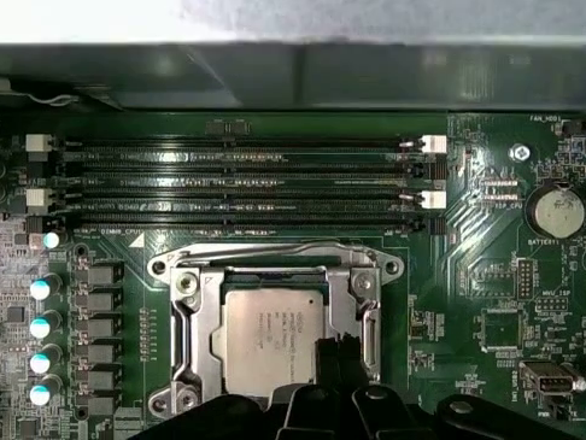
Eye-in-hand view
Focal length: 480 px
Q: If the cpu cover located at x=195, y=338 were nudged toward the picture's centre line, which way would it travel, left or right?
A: Right.
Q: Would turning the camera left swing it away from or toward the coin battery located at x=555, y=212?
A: Away from.
